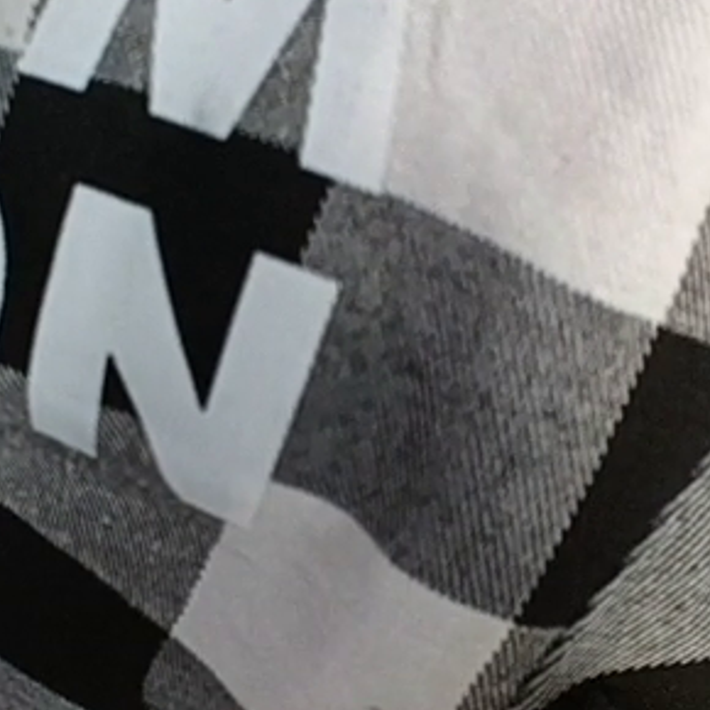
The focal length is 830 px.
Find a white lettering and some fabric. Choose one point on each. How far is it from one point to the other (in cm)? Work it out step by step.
White lettering: at (106, 309), depth ≈ 9.3 cm
Fabric: at (167, 231), depth ≈ 8.8 cm
Gap across the image ≈ 1.1 cm
Depth gap = 9.3 - 8.8 = 0.5 cm
Total distance = √(gap across the image² + depth gap²) = √(1.1² + 0.5²) = 1.2 cm
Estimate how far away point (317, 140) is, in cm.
8.0
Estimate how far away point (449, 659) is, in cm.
8.7
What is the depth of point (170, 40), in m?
0.08
